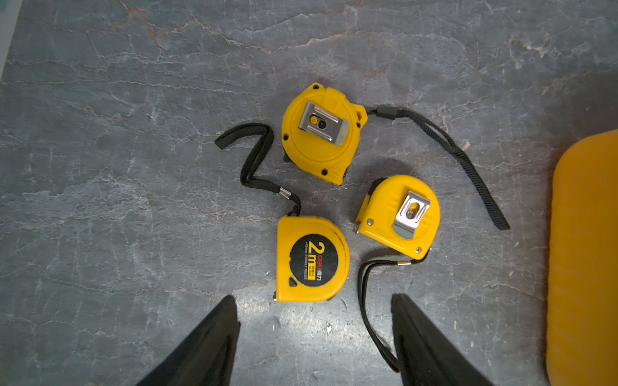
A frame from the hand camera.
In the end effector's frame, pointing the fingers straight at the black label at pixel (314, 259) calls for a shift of 0.2 centimeters right and 2.6 centimeters down.
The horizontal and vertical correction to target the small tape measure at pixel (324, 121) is 0.9 centimeters right and 5.7 centimeters up.
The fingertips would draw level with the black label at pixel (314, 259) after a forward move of 5.6 centimeters.
